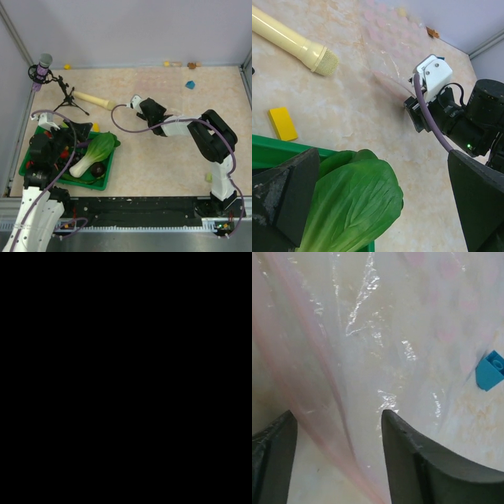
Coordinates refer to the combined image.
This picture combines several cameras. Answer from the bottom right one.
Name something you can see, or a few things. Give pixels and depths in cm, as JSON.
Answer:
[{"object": "zip-top bag", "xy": [405, 307], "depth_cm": 21.6}]

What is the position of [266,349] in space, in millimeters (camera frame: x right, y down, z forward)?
(-57, -15, 132)

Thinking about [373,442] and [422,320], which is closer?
[373,442]

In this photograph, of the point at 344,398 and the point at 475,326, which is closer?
the point at 344,398

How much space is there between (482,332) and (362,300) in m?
0.20

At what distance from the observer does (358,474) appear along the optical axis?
19.5 centimetres

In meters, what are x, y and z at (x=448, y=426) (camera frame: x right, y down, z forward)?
(0.073, 0.052, 0.294)

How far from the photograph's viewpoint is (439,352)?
26.3 cm

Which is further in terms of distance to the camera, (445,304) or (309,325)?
(445,304)

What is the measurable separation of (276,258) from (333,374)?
73 millimetres

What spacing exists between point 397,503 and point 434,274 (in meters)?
0.20

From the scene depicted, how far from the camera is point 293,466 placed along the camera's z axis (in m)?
0.15

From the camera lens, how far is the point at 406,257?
0.693ft

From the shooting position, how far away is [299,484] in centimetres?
15.5

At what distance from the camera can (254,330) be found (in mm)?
126

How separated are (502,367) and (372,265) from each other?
0.22 metres

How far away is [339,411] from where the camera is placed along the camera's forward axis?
0.570ft

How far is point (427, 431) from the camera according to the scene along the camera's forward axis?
0.26 meters
